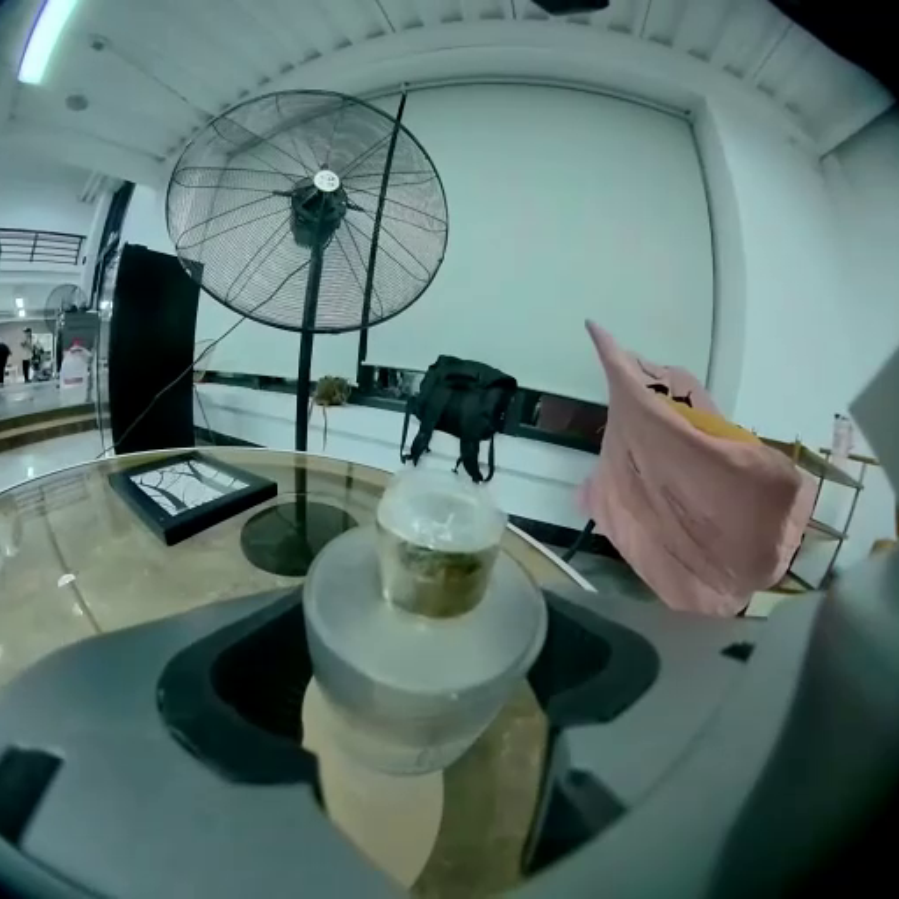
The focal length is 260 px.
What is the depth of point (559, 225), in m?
0.98
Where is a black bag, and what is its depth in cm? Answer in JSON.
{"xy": [457, 402], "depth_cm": 108.7}
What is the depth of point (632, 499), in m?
0.57
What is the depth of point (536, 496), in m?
1.10
